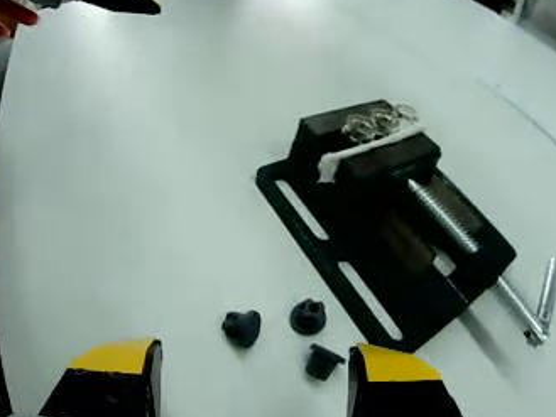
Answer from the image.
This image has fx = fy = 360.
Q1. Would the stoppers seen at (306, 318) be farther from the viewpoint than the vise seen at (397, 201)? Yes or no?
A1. No.

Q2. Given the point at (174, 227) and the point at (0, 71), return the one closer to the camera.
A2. The point at (174, 227).

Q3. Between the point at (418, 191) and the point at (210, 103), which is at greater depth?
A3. The point at (210, 103).

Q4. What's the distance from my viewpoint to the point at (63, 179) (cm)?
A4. Roughly 21.5 cm.

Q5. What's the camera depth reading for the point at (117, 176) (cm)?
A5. Roughly 22.5 cm.

